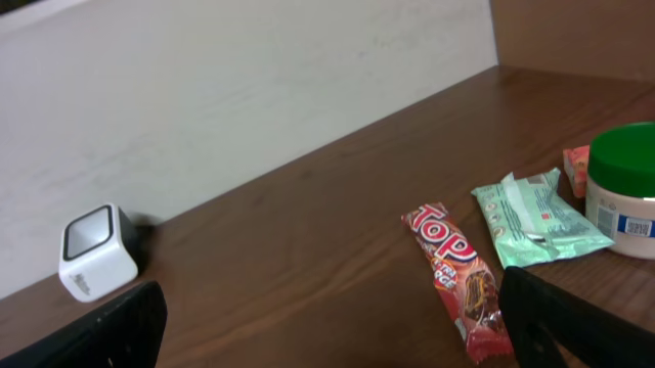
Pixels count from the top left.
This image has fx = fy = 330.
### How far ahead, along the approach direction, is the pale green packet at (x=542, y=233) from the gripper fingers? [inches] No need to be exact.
5 in

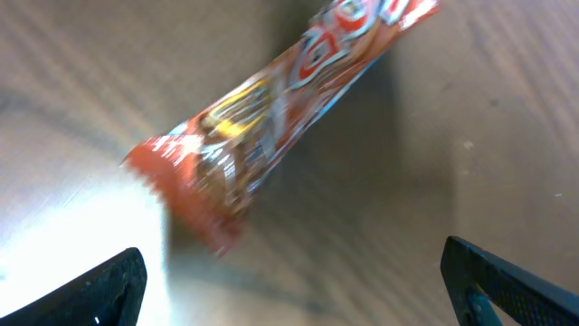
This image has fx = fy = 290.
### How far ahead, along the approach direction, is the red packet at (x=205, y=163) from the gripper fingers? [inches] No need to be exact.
1 in

